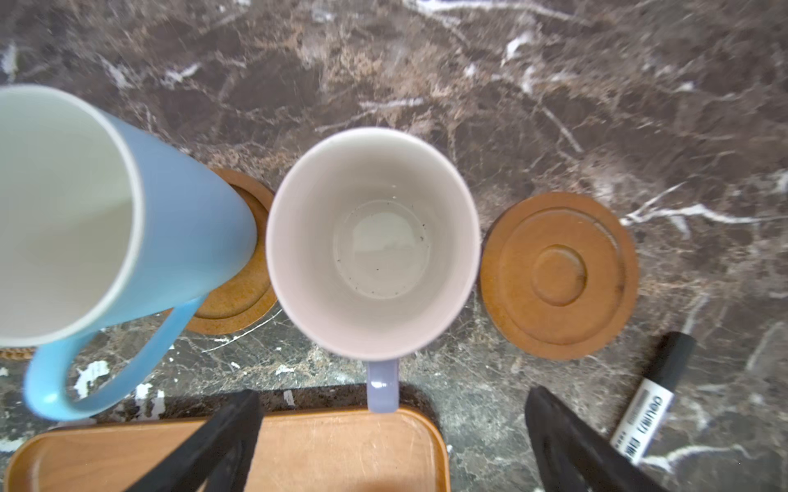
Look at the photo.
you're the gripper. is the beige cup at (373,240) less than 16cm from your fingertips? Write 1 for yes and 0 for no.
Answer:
1
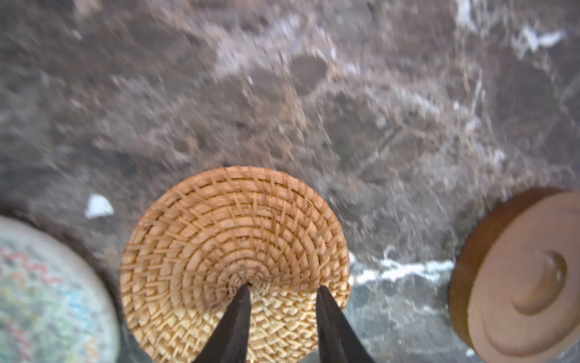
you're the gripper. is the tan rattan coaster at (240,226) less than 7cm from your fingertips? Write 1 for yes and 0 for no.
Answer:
1
